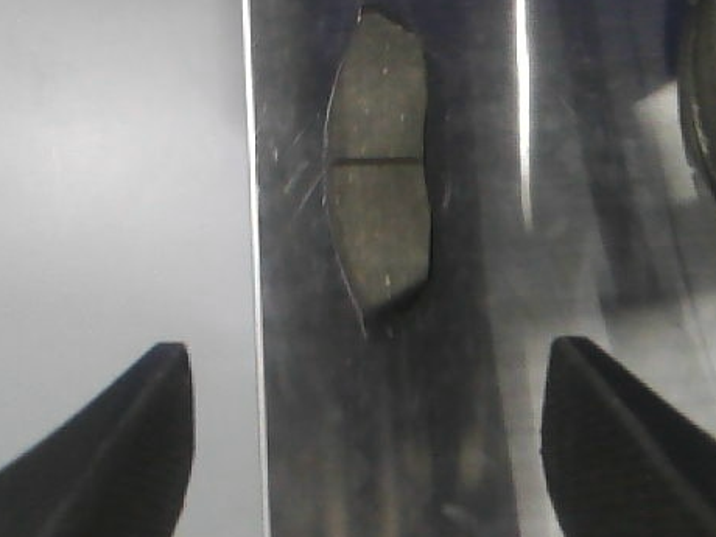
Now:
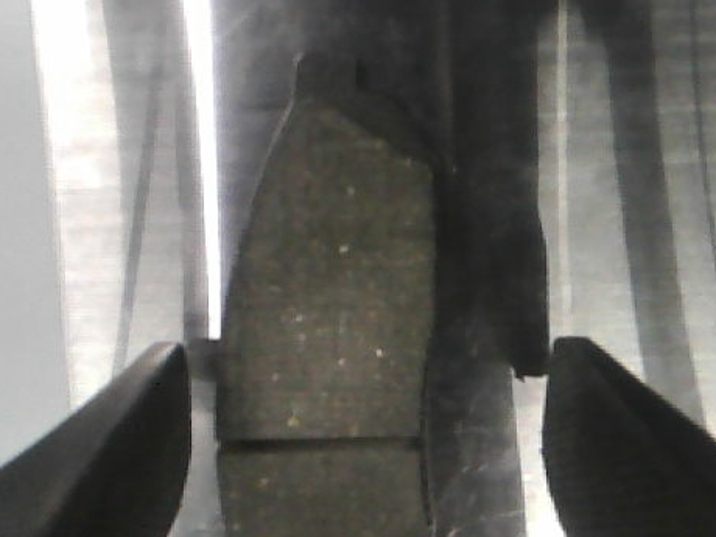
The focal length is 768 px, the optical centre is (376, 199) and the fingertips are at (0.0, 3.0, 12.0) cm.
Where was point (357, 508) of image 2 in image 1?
[394, 191]
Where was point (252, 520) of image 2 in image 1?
[345, 198]
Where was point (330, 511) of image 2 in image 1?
[382, 192]
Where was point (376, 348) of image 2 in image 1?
[400, 115]
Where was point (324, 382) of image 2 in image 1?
[377, 131]
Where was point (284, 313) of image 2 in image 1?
[358, 99]
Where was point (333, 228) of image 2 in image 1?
[380, 62]
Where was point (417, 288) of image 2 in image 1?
[418, 87]
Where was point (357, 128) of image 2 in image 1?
[389, 21]
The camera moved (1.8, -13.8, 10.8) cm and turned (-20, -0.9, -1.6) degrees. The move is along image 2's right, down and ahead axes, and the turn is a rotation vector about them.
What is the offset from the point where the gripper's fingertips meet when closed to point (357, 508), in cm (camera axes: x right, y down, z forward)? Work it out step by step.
Same point in image 1: (394, 191)
Lens distortion: small
With the camera's turn undone = (394, 191) rotated by (20, 0.9, 1.6) degrees = (412, -89)
Disparity in y = -89 - 508 = -597 px
Pixels from centre = -89 - 199 = -288 px
Depth = (focal length × move down - pixels from centre × move ahead) / disparity = (768 × (-13.8) - (-288) × 10.8) / (-597) = (-10598.4 - (-3110.4)) / (-597) = -7488 / (-597) = 12.5 cm
Right of the camera = (x - centre x) × depth / focal length = (357 - 376) × 12.5 / 768 = -0.3 cm
Down from the camera = (y - centre y) × depth / focal length = (508 - 199) × 12.5 / 768 = 5.0 cm
Offset = (right, down, depth) - fingertips = (-0.3, 5.0, 12.5) - (0.0, 3.0, 12.0) = (-0.3, 2.0, 0.5) cm
Between the fingers? no
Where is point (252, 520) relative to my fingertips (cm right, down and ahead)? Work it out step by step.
Same point in image 1: (345, 198)
Lens distortion: small
With the camera's turn undone = (345, 198) rotated by (20, 0.9, 1.6) degrees = (360, -82)
Disparity in y = -82 - 520 = -602 px
Pixels from centre = -82 - 199 = -281 px
Depth = (focal length × move down - pixels from centre × move ahead) / disparity = (768 × (-13.8) - (-281) × 10.8) / (-602) = (-10598.4 - (-3034.8)) / (-602) = -7563.6 / (-602) = 12.6 cm
Right of the camera = (x - centre x) × depth / focal length = (252 - 376) × 12.6 / 768 = -2.0 cm
Down from the camera = (y - centre y) × depth / focal length = (520 - 199) × 12.6 / 768 = 5.3 cm
Offset = (right, down, depth) - fingertips = (-2.0, 5.3, 12.6) - (0.0, 3.0, 12.0) = (-2.0, 2.3, 0.6) cm
Between the fingers? no
